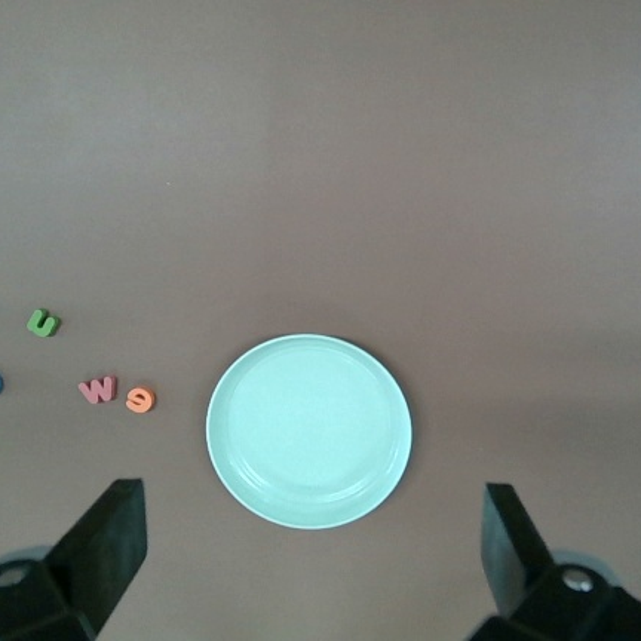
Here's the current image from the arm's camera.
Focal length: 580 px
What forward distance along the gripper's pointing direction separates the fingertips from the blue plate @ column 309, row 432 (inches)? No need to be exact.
16 in
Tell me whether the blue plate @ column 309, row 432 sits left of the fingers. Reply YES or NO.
YES
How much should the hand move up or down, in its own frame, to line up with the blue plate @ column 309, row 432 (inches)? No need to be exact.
down 5 in
